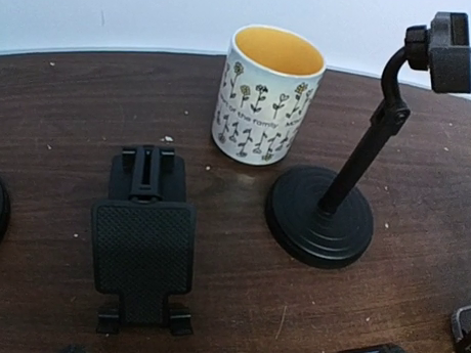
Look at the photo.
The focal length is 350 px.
The patterned mug at (293, 62) is how far from the black folding stand at (322, 224), in cm? No need to be exact.
Answer:
16 cm.
Measure the width of the patterned mug from the image. In cm, please. No need to be exact.
Answer:
8 cm.
camera to the black folding stand at (322, 224) distance pls
In cm, please. No need to be exact.
Answer:
31 cm.
what depth is the patterned mug at
In cm, please. No need to be exact.
Answer:
32 cm.
